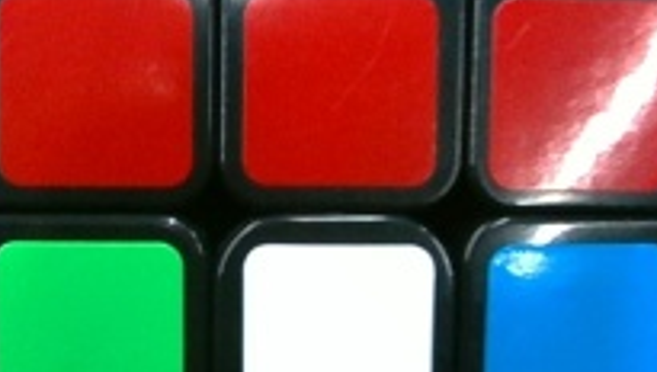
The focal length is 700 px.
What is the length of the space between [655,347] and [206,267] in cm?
4.5

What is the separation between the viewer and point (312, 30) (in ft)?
0.215

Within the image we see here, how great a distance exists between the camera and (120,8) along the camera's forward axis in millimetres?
63

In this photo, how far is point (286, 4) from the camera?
65 mm

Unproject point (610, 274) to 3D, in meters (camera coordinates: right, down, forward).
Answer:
(0.027, 0.009, 0.070)

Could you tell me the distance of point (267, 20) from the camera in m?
0.065

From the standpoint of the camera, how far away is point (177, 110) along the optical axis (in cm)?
6.5

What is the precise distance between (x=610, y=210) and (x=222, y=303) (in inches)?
1.50

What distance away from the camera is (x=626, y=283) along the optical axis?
7.1cm

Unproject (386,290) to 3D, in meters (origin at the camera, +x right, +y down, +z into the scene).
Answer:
(0.005, 0.010, 0.068)

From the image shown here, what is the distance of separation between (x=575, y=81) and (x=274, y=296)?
3.5cm

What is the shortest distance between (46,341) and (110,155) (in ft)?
0.065

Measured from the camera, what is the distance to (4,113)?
2.47 inches

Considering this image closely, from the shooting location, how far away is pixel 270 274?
0.219 ft

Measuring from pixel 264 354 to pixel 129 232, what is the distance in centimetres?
1.8

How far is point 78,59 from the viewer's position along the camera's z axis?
0.063 metres

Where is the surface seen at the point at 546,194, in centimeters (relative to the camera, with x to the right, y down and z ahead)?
(2.0, 0.1, 6.9)
